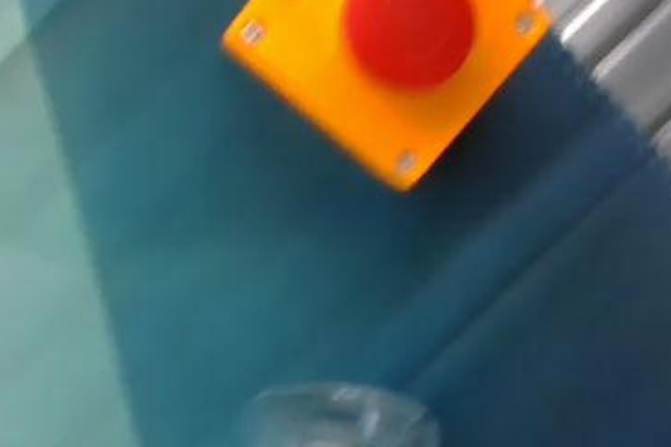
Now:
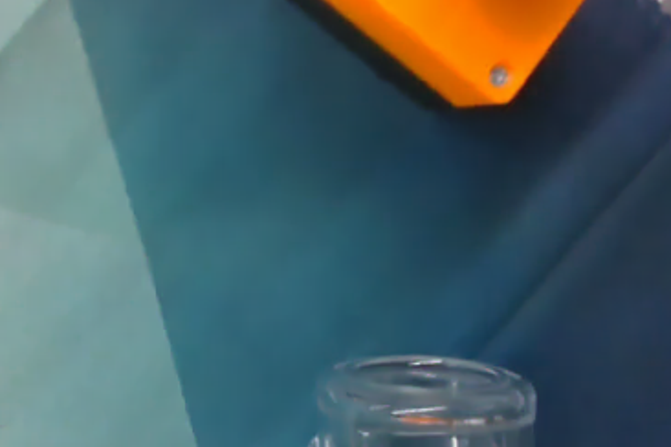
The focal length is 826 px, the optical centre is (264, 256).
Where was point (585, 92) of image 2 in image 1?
[517, 159]
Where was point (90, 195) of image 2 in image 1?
[48, 227]
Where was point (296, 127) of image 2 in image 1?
[240, 176]
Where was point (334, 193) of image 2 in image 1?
[273, 238]
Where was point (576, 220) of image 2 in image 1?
[502, 277]
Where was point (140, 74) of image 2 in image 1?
[99, 121]
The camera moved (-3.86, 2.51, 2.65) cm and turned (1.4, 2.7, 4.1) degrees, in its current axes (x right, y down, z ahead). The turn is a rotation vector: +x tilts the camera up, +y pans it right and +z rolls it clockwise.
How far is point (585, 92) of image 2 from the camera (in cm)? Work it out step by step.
In image 1: (517, 159)
Lens distortion: small
Corrected for the turn = (517, 159) rotated by (-1.4, -2.7, -4.1) degrees = (468, 164)
Disparity in x = 468 - 585 = -117 px
Pixels from centre = 468 - 264 = 204 px
Depth = (focal length × move right - pixels from centre × move ahead) / disparity = (826 × (-3.86) - 204 × 2.65) / (-117) = (-3188.36 - 540.6) / (-117) = -3728.96 / (-117) = 31.9 cm
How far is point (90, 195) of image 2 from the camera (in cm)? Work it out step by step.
In image 1: (48, 227)
Lens distortion: small
Corrected for the turn = (48, 227) rotated by (-1.4, -2.7, -4.1) degrees = (5, 264)
Disparity in x = 5 - 90 = -85 px
Pixels from centre = 5 - 264 = -259 px
Depth = (focal length × move right - pixels from centre × move ahead) / disparity = (826 × (-3.86) - (-259) × 2.65) / (-85) = (-3188.36 - (-686.35)) / (-85) = -2502.01 / (-85) = 29.4 cm
